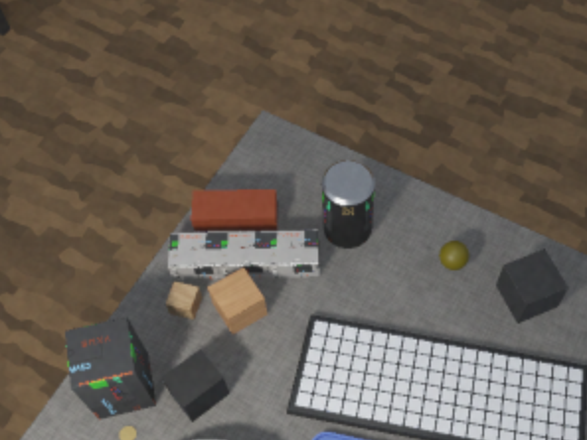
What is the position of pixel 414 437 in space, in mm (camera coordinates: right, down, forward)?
(144, 260, 977)

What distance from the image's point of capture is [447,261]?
3.503 ft

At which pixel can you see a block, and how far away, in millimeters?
[196, 385], 970 millimeters

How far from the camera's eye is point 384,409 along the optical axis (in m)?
0.987

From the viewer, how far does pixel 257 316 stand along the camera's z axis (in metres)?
1.064

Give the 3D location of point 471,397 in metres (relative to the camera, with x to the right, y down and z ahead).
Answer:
(0.216, 0.217, 0.990)

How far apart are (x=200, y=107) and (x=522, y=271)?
5.126ft

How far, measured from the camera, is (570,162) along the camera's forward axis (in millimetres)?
2277

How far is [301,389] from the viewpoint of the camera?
100.6 centimetres

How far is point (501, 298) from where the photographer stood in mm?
1069

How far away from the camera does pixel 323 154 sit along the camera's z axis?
1197mm

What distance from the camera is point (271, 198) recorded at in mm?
1117

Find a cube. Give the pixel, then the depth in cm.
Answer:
(184, 300), 105.7 cm

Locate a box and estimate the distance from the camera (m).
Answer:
(109, 367), 0.927 m
